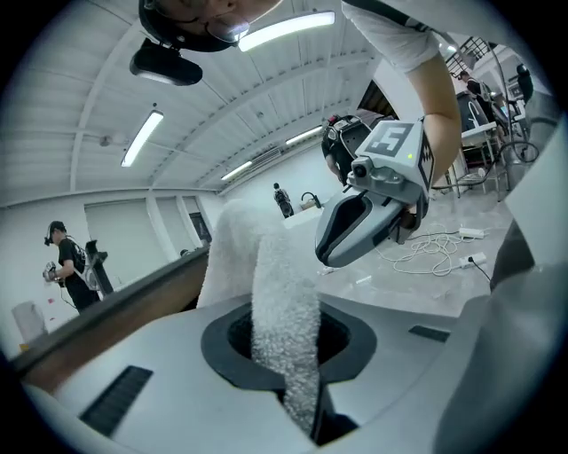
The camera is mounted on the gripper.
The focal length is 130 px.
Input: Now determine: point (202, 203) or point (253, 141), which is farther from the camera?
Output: Point (202, 203)
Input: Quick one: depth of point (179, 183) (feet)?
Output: Roughly 11.5 ft
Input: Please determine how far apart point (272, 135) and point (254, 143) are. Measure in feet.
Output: Roughly 1.9 ft
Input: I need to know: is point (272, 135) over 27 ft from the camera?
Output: No
